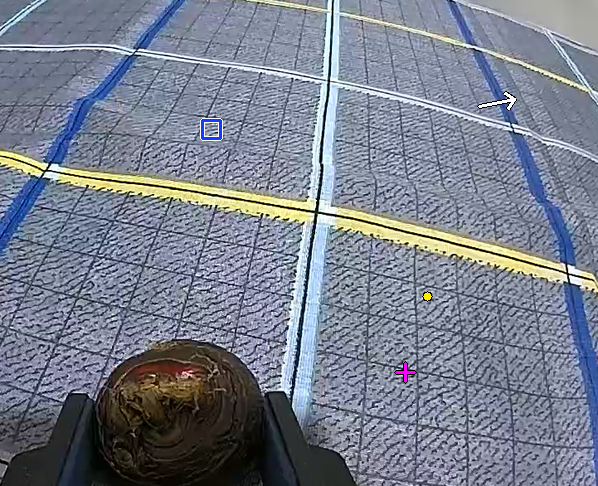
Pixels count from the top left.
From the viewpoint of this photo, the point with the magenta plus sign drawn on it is 14.4 centimetres away.
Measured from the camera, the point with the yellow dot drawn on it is 16.5 centimetres away.
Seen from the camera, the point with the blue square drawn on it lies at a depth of 20.9 centimetres.
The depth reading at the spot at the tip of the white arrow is 28.7 centimetres.
